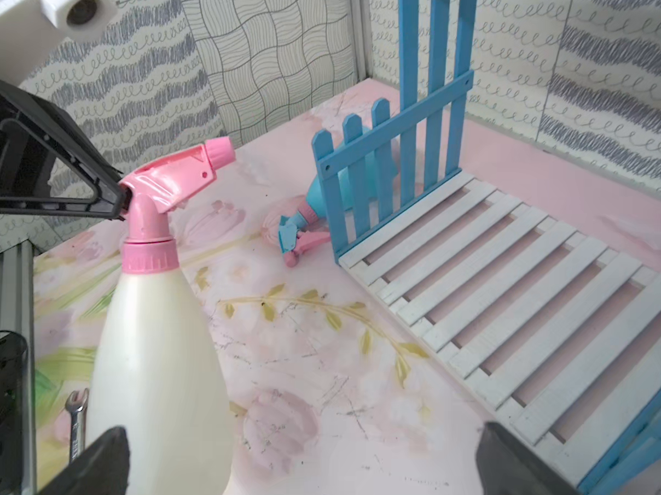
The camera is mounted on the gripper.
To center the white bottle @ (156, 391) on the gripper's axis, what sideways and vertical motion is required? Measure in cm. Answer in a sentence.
Shift 7.7 centimeters left and 6.8 centimeters down.
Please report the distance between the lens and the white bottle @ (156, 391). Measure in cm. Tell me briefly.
About 19.6 centimeters.
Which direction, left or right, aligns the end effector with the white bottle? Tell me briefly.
Easy: left.
